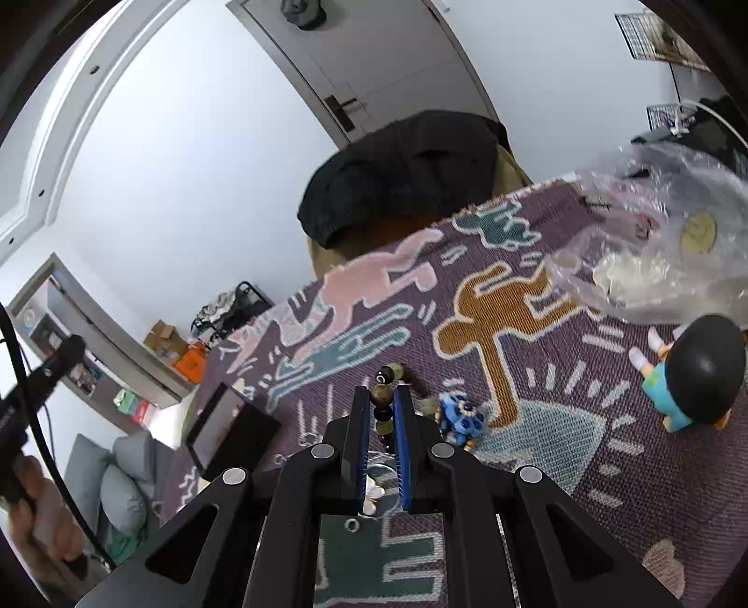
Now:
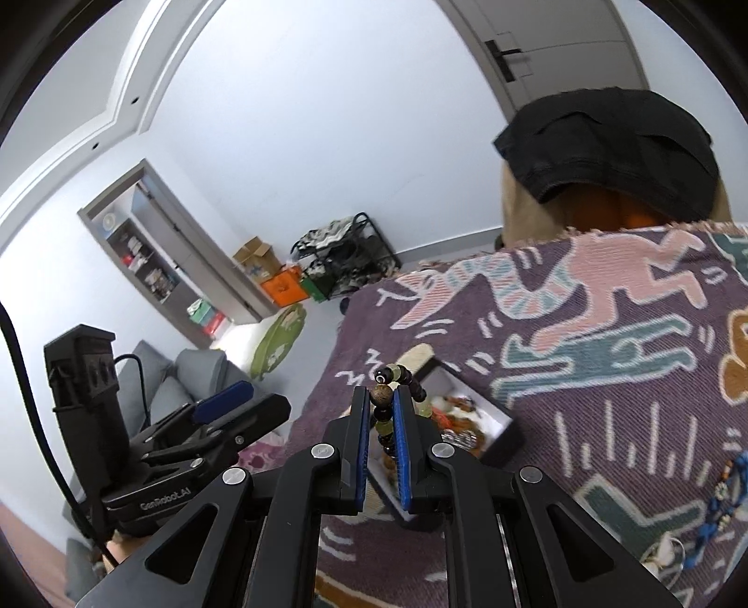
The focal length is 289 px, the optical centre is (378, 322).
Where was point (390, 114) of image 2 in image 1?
[252, 186]
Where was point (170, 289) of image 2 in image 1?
[94, 383]
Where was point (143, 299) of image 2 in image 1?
[72, 394]
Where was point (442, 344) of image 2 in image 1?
[249, 375]
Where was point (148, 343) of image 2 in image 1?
[84, 436]
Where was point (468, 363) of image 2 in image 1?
[259, 383]
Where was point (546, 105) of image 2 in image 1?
[332, 163]
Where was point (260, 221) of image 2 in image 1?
[161, 305]
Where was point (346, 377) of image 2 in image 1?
hidden
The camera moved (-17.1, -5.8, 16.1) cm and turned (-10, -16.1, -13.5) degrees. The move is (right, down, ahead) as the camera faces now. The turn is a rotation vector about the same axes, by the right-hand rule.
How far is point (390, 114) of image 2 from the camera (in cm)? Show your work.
In image 1: (252, 186)
Lens distortion: too large to triangulate
Depth by eye ≈ 124.6 cm
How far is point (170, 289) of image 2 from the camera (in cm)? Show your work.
In image 1: (94, 383)
Lens distortion: too large to triangulate
Depth by eye ≈ 300.8 cm
